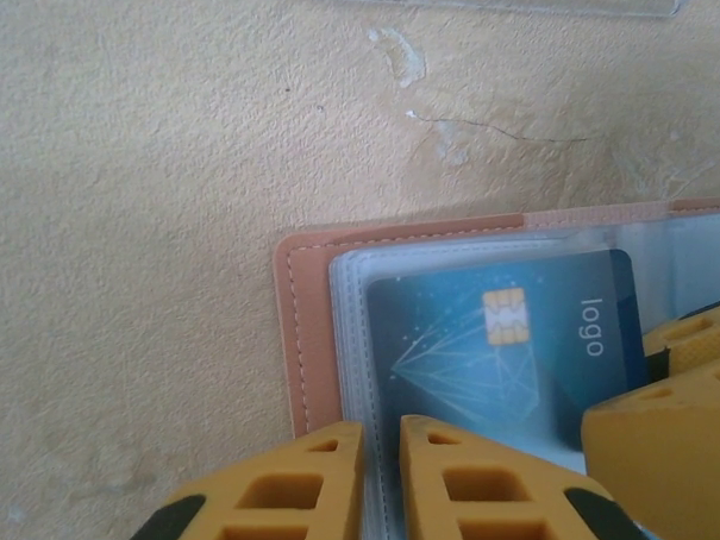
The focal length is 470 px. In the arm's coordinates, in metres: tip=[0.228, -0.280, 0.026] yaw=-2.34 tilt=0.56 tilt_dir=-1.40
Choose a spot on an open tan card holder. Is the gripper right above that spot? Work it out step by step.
Open tan card holder: at (307, 332)
Spot straight below the gripper: (380, 438)
Error right in the image ≈ -0.013 m
Error up in the image ≈ 0.021 m
Image right, in the arm's axes = (cos(yaw), sin(yaw)) = (cos(-2.34), sin(-2.34)) = (-0.696, -0.718)
Image up, in the arm's axes = (-sin(yaw), cos(yaw)) = (0.718, -0.696)
Move = error right * image right + error up * image up = -0.013 * (-0.696, -0.718) + 0.021 * (0.718, -0.696) = (0.024, -0.005) m
Target = tip + move = (0.228, -0.280) + (0.024, -0.005) = (0.252, -0.285) m
Distance to move = sqrt(0.024^2 + (-0.005)^2) = 0.025 m
Lined up (within 0.02 m)? 0.025 >= 0.02, so no
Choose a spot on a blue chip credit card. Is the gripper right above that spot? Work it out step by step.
Blue chip credit card: at (476, 345)
Spot straight below the gripper: (380, 438)
Error right in the image ≈ 0.019 m
Error up in the image ≈ 0.019 m
Image right, in the arm's axes = (cos(yaw), sin(yaw)) = (cos(-2.34), sin(-2.34)) = (-0.696, -0.718)
Image up, in the arm's axes = (-sin(yaw), cos(yaw)) = (0.718, -0.696)
Move = error right * image right + error up * image up = 0.019 * (-0.696, -0.718) + 0.019 * (0.718, -0.696) = (0.000, -0.027) m
Target = tip + move = (0.228, -0.280) + (0.000, -0.027) = (0.228, -0.307) m
Distance to move = sqrt(0.000^2 + (-0.027)^2) = 0.027 m
Lined up (within 0.02 m)? 0.027 >= 0.02, so no
